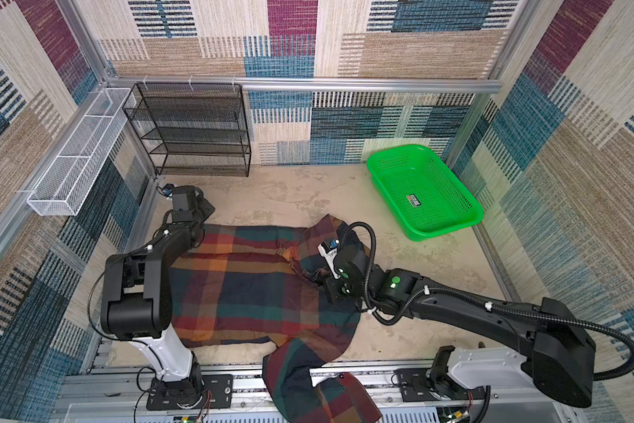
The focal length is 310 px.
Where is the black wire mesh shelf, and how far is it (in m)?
(210, 136), 1.161 m
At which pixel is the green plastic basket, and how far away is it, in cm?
(425, 200), 111.6 cm
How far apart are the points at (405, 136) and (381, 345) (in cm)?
75.0
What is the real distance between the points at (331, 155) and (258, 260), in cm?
53.6
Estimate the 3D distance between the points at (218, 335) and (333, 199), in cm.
58.8
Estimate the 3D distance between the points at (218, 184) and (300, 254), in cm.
44.4
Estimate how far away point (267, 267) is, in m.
0.960
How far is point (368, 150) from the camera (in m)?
1.233
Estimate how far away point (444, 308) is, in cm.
51.6
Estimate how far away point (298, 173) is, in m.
1.215
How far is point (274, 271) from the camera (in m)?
0.929
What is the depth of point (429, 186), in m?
1.158
